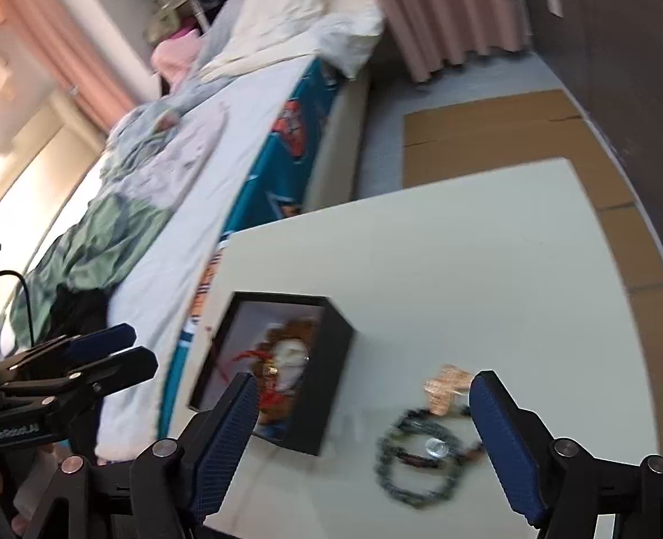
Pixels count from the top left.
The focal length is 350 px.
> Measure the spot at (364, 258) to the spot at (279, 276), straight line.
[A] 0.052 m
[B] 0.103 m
B
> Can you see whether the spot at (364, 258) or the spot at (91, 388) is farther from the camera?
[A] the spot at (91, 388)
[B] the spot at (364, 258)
B
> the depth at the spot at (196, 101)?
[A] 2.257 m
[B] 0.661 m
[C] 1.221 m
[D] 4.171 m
C
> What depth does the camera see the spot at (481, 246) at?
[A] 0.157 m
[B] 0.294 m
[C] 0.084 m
B
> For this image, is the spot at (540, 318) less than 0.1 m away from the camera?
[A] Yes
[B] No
B
